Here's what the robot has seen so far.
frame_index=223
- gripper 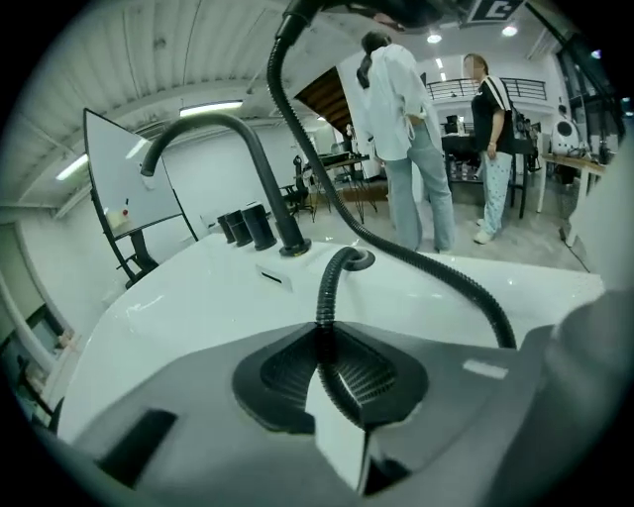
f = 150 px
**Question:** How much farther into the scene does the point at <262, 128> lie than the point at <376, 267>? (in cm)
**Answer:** 311 cm

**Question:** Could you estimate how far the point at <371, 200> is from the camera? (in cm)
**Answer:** 251 cm

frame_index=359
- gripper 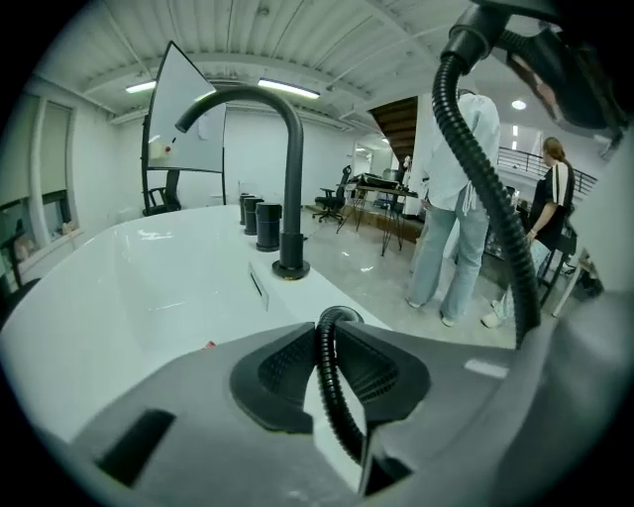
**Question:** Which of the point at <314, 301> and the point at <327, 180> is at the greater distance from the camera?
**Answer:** the point at <327, 180>

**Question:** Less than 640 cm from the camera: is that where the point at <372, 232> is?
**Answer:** yes

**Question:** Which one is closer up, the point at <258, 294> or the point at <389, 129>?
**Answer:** the point at <258, 294>

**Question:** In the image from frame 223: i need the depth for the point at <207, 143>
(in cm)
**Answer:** 253 cm

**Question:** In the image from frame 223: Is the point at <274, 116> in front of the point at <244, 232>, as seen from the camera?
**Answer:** no

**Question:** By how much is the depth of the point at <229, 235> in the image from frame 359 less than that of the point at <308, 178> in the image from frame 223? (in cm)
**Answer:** 144 cm

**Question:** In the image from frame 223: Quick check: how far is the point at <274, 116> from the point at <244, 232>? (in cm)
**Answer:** 455 cm

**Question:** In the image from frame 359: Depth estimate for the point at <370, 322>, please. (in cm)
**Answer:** 14 cm

